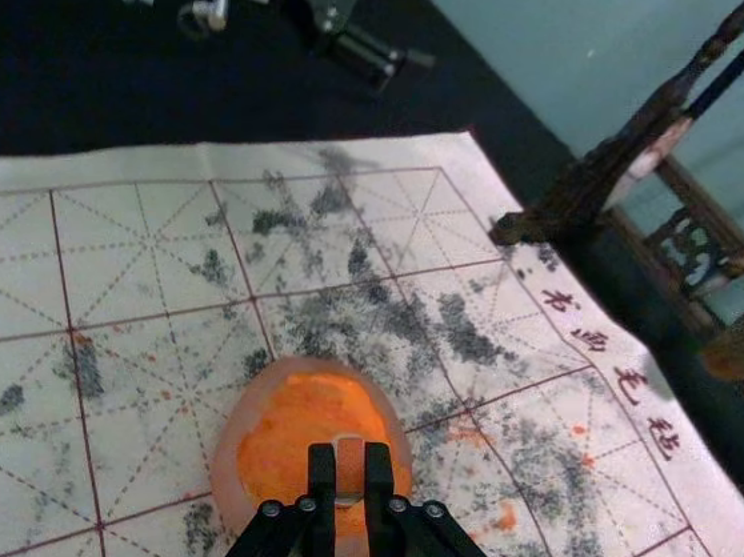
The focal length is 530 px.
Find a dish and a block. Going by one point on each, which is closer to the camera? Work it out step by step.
Dish: at (234, 437), depth ≈ 24.1 cm
Block: at (350, 467), depth ≈ 15.2 cm
Depths: 15.2 < 24.1
Answer: block
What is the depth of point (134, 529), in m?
0.223
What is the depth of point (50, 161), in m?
0.332
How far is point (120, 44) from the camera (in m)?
0.422
